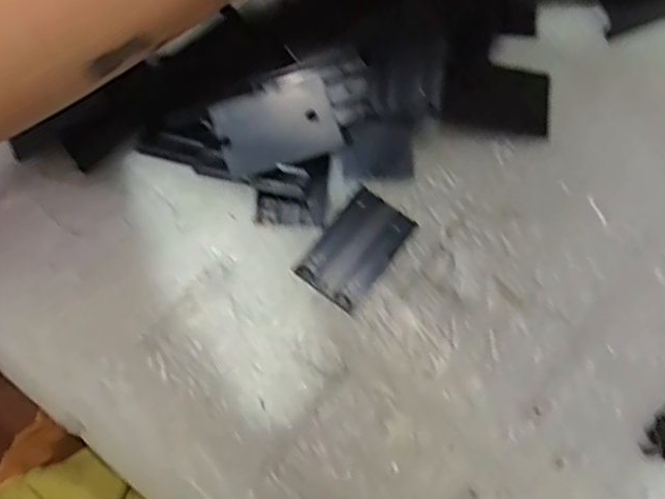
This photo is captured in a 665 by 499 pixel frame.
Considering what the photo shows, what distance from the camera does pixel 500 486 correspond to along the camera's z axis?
0.289 meters

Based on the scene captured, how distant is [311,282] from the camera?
12.29 inches

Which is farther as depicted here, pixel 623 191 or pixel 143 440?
pixel 623 191

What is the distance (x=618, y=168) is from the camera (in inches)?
12.82

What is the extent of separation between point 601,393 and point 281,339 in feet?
0.495

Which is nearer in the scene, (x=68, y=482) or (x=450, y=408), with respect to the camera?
(x=450, y=408)

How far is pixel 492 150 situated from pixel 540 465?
0.152 m

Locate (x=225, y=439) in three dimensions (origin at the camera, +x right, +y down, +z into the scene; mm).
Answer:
(-48, 85, 295)

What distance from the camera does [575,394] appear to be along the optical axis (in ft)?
0.978

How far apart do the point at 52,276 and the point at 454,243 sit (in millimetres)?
196

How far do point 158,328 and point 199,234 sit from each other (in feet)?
0.162

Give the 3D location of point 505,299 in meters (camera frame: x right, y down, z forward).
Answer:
(0.083, 0.024, 0.311)

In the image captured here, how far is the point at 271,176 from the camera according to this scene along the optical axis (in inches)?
12.38

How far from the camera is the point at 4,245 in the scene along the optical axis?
0.325 meters

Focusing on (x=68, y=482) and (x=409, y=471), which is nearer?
(x=409, y=471)

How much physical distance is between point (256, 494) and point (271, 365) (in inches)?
2.22

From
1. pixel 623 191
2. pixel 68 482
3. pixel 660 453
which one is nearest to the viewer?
pixel 660 453

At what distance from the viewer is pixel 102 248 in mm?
323

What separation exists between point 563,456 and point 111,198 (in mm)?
249

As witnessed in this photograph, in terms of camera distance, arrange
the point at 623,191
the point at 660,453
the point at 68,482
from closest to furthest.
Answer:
the point at 660,453 → the point at 623,191 → the point at 68,482

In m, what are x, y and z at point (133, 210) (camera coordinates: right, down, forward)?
(-0.099, -0.020, 0.327)

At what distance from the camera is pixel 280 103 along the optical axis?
1.009 feet

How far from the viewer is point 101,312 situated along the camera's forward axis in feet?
1.028
